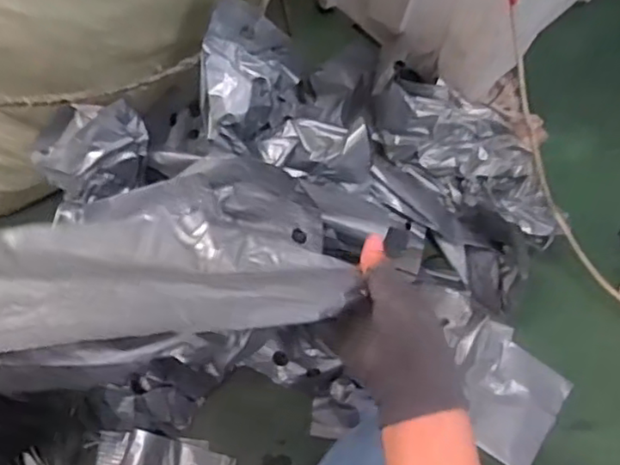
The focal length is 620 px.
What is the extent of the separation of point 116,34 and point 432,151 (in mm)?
440

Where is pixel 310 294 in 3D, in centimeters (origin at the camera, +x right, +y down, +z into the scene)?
(0.0, 4.6, 45.8)

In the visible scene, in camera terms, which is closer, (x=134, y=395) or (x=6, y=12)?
(x=6, y=12)

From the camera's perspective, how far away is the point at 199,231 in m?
0.486

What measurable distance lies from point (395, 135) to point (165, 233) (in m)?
0.486

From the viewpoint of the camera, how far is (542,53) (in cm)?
107.9

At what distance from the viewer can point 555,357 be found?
910mm

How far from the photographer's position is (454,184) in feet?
2.925

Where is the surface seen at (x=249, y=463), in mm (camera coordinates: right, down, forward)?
(-77, 294, 766)

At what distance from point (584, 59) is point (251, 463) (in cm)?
83.4

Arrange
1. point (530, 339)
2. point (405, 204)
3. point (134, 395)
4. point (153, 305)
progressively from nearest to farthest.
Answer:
1. point (153, 305)
2. point (134, 395)
3. point (405, 204)
4. point (530, 339)

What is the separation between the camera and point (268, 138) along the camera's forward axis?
804 mm

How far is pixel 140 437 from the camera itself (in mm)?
741

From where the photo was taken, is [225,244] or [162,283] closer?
[162,283]

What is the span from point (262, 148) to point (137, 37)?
0.650 ft

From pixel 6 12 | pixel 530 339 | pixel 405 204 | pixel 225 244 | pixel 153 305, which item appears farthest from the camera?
pixel 530 339

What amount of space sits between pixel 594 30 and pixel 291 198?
0.691 m

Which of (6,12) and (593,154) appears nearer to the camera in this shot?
(6,12)

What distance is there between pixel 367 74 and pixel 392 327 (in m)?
0.607

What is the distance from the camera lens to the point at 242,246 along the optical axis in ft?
1.596

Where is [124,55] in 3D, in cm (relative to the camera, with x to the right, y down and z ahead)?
(-20.6, -19.4, 68.8)

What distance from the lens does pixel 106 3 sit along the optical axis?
25.01 inches

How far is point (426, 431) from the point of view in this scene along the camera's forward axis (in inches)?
16.47
